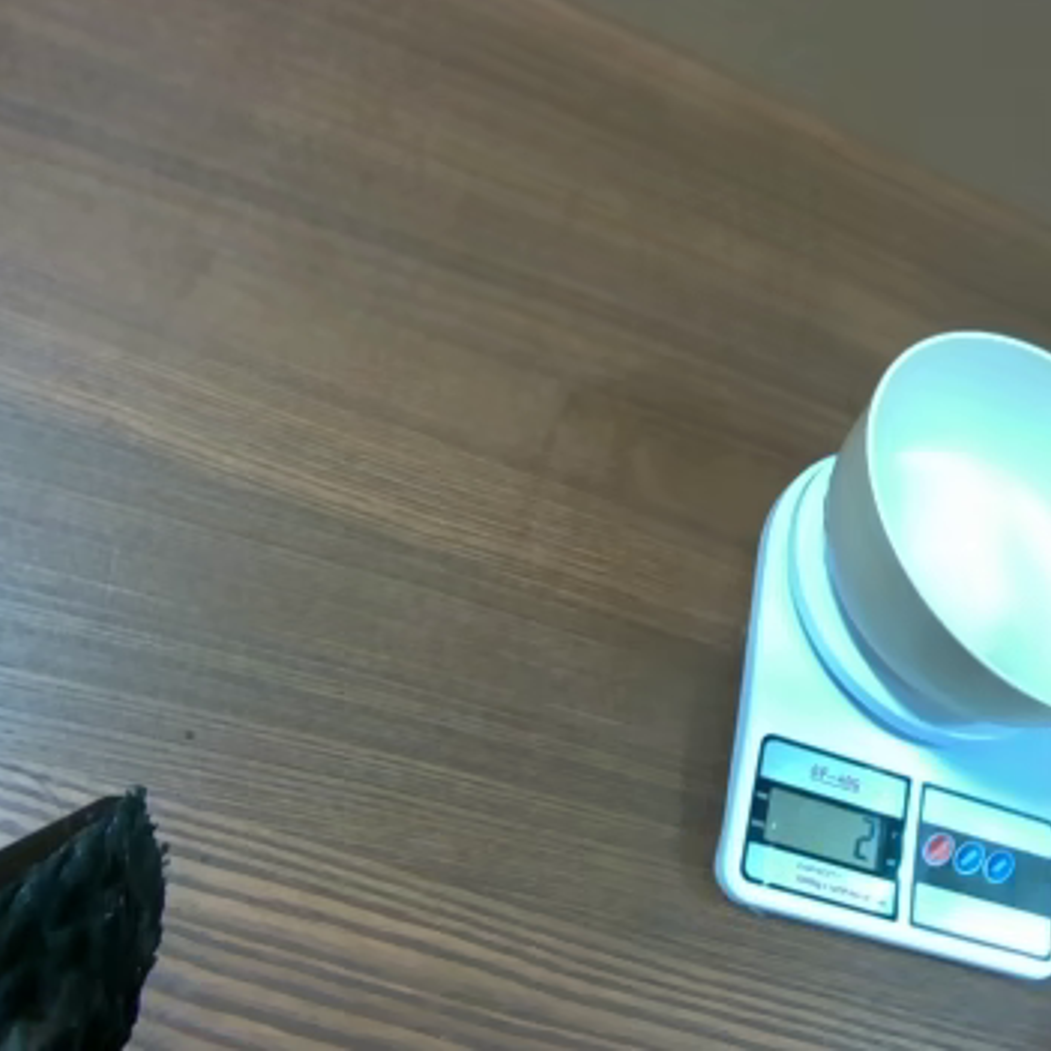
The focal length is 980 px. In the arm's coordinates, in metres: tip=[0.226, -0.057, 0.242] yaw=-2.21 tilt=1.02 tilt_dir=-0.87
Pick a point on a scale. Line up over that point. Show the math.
Scale: pixel (902, 827)
Going straight down, the gripper lands at: (348, 1003)
Gap right in the image ≈ 0.201 m
Gap up in the image ≈ 0.068 m
Image right, in the arm's axes = (cos(yaw), sin(yaw)) = (cos(-2.21), sin(-2.21)) = (-0.597, -0.803)
Image up, in the arm's axes = (-sin(yaw), cos(yaw)) = (0.803, -0.597)
Move = gap right * image right + gap up * image up = 0.201 * (-0.597, -0.803) + 0.068 * (0.803, -0.597) = (-0.065, -0.202) m
Target = tip + move = (0.226, -0.057) + (-0.065, -0.202) = (0.161, -0.259) m
Distance to move = sqrt((-0.065)^2 + (-0.202)^2) = 0.212 m
Lined up already (within 0.02 m)? 0.212 >= 0.02, so no
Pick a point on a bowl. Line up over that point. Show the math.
Bowl: pixel (1022, 543)
Going straight down, the gripper lands at: (348, 1003)
Gap right in the image ≈ 0.266 m
Gap up in the image ≈ 0.193 m
Image right, in the arm's axes = (cos(yaw), sin(yaw)) = (cos(-2.21), sin(-2.21)) = (-0.597, -0.803)
Image up, in the arm's axes = (-sin(yaw), cos(yaw)) = (0.803, -0.597)
Move = gap right * image right + gap up * image up = 0.266 * (-0.597, -0.803) + 0.193 * (0.803, -0.597) = (-0.004, -0.329) m
Target = tip + move = (0.226, -0.057) + (-0.004, -0.329) = (0.222, -0.386) m
Distance to move = sqrt((-0.004)^2 + (-0.329)^2) = 0.329 m
Lined up already (within 0.02 m)? 0.329 >= 0.02, so no
